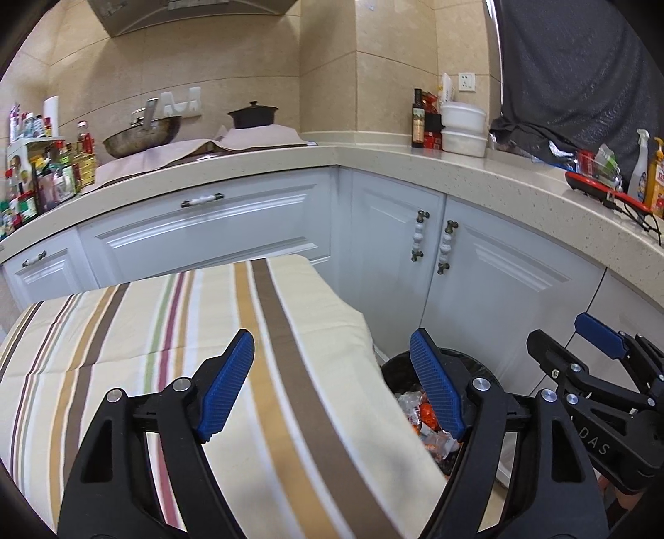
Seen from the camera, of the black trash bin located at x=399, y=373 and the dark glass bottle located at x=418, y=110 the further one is the dark glass bottle.
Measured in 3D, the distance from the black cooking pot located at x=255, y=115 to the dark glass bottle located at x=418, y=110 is 23.4 in.
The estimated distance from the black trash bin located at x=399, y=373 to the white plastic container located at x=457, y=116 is 32.8 in.
